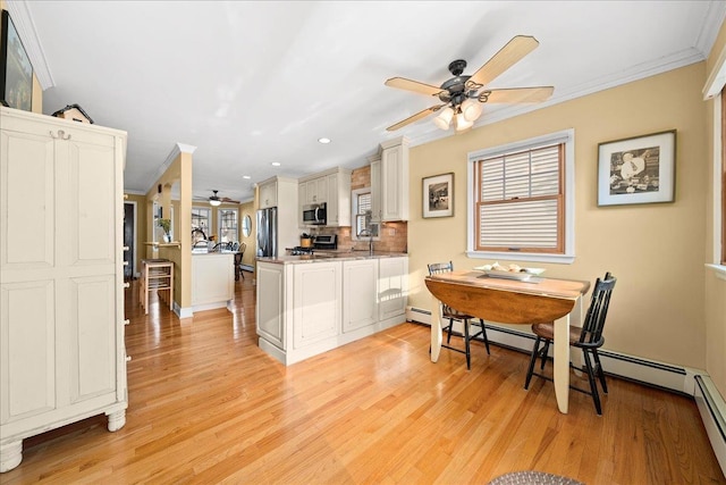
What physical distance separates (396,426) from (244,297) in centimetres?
429

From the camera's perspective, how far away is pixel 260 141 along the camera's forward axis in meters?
3.68

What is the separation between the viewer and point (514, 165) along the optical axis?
2.83 metres

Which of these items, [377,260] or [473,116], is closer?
[473,116]

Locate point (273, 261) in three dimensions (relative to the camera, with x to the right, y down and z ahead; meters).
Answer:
(-0.83, 0.18, 2.58)

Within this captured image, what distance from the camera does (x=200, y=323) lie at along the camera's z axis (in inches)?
143

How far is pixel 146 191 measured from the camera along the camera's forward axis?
7461mm

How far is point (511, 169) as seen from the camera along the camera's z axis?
9.36 feet

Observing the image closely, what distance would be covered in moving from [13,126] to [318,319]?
7.35 ft

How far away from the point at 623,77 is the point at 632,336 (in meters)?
2.02

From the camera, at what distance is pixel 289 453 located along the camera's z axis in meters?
1.45

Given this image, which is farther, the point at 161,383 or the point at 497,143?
the point at 497,143

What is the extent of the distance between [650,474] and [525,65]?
2546 mm

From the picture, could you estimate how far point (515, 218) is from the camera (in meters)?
2.83

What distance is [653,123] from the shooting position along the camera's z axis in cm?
206

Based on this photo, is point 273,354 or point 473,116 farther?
point 273,354

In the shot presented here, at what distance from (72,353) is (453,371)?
8.21 ft

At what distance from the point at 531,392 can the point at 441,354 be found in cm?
80

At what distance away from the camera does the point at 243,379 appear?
7.19 feet

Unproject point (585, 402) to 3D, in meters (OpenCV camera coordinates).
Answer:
(1.54, 1.10, 1.90)

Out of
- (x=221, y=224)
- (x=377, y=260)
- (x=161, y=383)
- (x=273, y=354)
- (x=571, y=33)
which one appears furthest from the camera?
(x=221, y=224)

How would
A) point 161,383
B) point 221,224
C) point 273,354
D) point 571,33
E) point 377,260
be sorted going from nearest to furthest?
point 571,33, point 161,383, point 273,354, point 377,260, point 221,224

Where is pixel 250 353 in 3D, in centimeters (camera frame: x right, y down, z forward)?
(-110, 108, 269)
